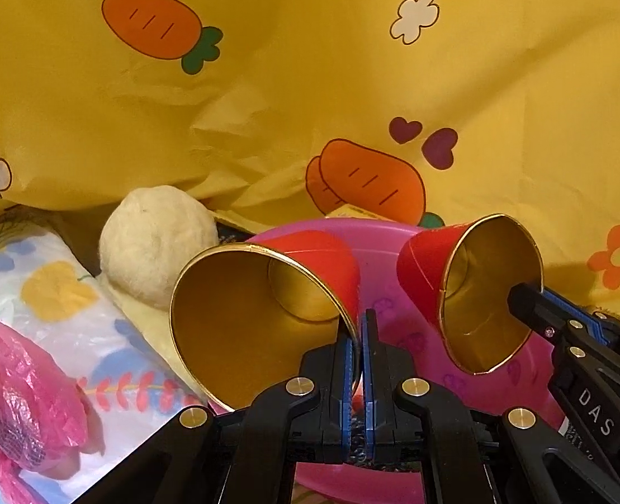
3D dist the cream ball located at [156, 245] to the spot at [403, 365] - 28.4 cm.
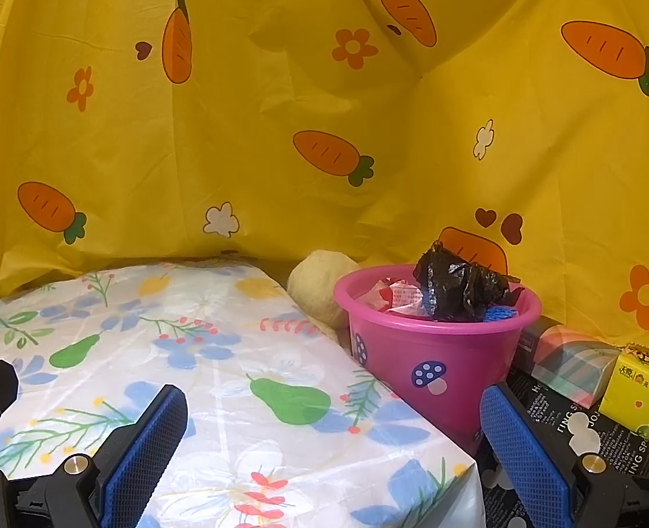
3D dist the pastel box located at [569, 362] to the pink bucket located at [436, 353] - 22.9 cm.
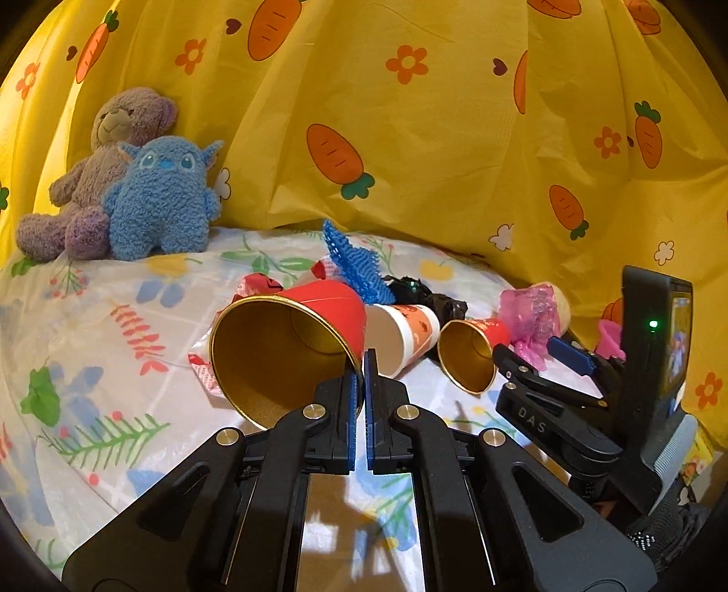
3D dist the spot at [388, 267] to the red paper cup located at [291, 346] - 33.2 cm.
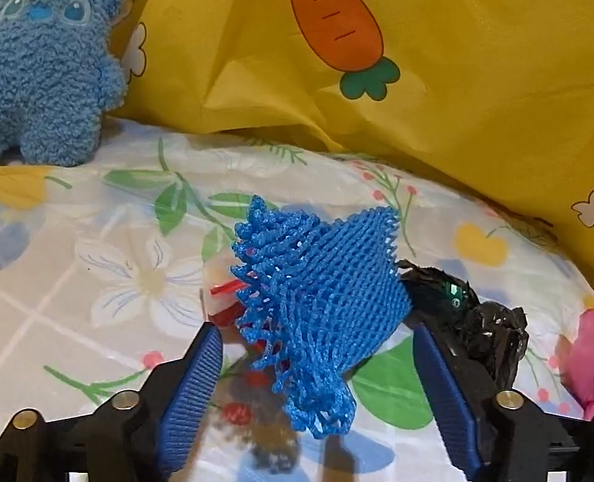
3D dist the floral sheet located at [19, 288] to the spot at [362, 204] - 30.0 cm.
